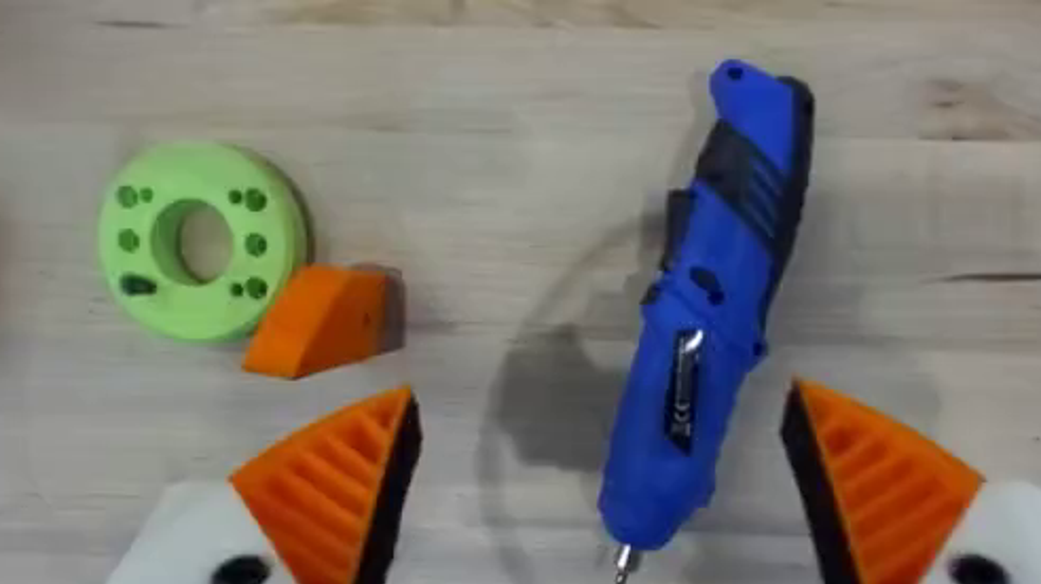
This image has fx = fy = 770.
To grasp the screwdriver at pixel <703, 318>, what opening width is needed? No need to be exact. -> I'd estimate 2 in.
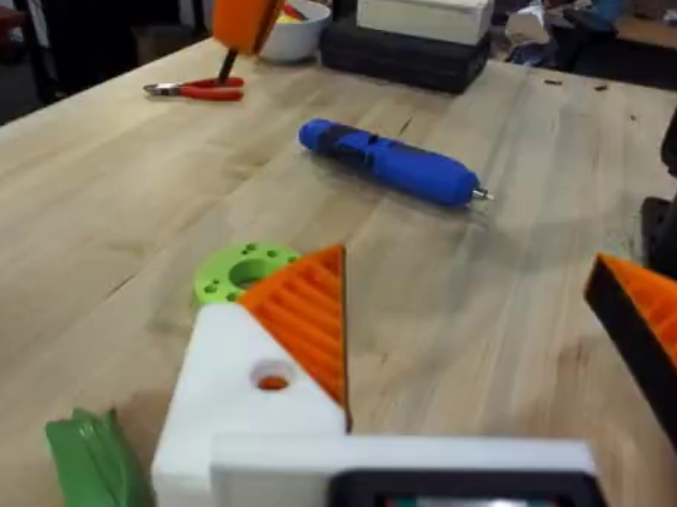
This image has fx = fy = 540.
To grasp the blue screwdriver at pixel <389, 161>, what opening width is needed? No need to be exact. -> I'd estimate 2 in.
